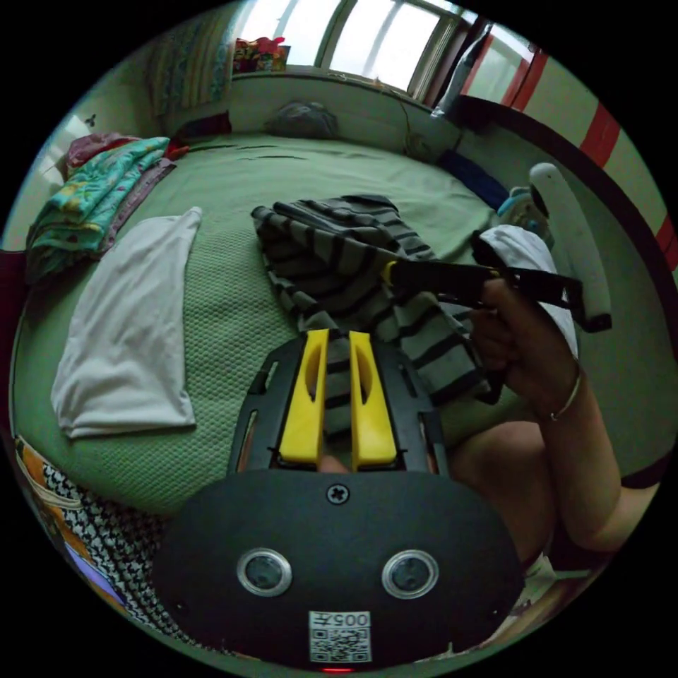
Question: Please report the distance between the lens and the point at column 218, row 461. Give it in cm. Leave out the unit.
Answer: 14.5

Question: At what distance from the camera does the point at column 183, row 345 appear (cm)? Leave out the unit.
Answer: 16.7

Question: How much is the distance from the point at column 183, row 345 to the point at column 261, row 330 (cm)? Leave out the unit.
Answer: 8.8

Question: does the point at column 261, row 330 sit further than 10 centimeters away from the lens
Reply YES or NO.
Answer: YES.

